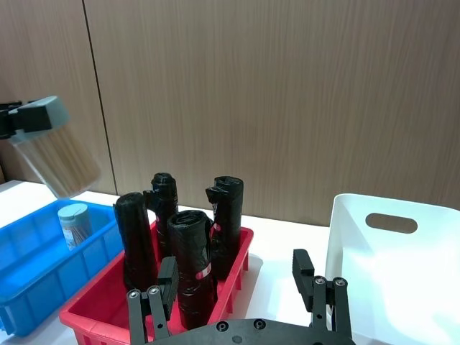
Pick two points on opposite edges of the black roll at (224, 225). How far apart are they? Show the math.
Real size: about 16.4 cm
Endpoints: (224, 176), (224, 278)
Size in the image = 278 - 176 = 102 px
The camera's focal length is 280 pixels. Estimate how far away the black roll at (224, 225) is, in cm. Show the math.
Depth = focal length * real size / size in the image = 280 * 16.4 / 102 = 45.0 cm
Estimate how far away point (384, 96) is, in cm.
49.5
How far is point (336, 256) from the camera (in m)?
0.498
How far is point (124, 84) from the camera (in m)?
0.641
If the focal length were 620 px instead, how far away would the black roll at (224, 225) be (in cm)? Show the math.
Depth = focal length * real size / size in the image = 620 * 16.4 / 102 = 99.7 cm
